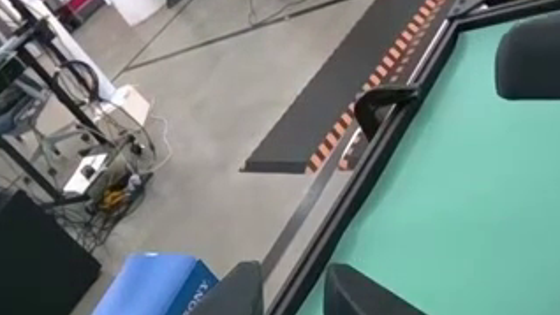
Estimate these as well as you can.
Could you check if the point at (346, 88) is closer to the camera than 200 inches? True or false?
true

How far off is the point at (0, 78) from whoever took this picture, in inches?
I'd say 118.4 inches.

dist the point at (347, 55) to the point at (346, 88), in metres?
I'd say 0.306 metres.

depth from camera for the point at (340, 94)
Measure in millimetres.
I'd say 2490 millimetres.

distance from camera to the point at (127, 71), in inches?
The camera is 192.2 inches from the point at (127, 71).

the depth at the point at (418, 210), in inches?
20.8 inches.

